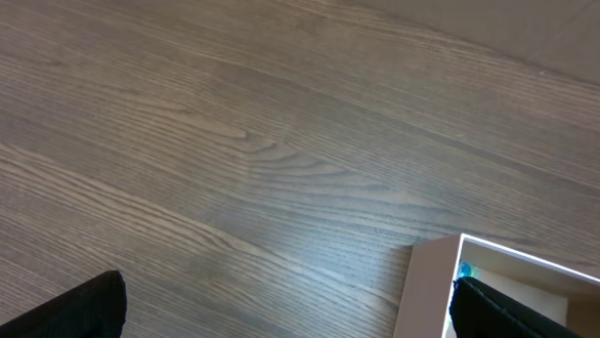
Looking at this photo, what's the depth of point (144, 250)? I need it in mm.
about 359 mm
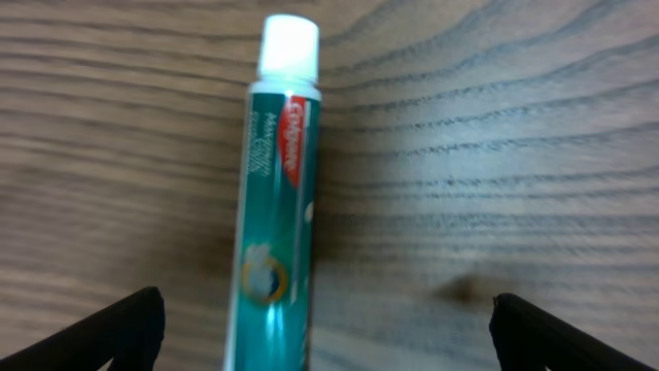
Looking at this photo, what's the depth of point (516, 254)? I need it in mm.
about 108 mm
